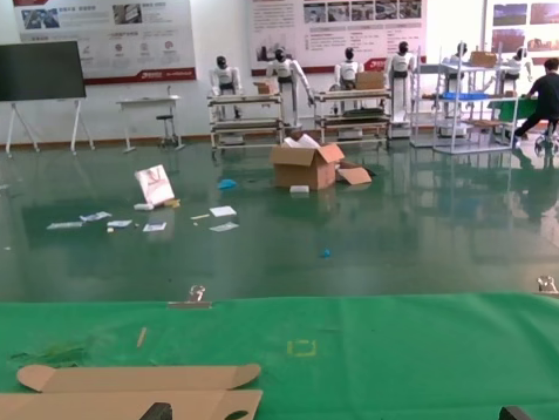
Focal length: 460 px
Is pixel (73,124) in excess of 10 metres from the lens?
No.
Pixel (499,268) or pixel (163,17), farther from camera?
pixel (163,17)
Pixel (70,181) and pixel (411,149): which one is nearer to the camera?
pixel (70,181)
Identify the one closer to the camera: pixel (103,293) or pixel (41,219).
pixel (103,293)
So how far is pixel (499,268) from pixel (103,293) in metres? Number only.
2.37
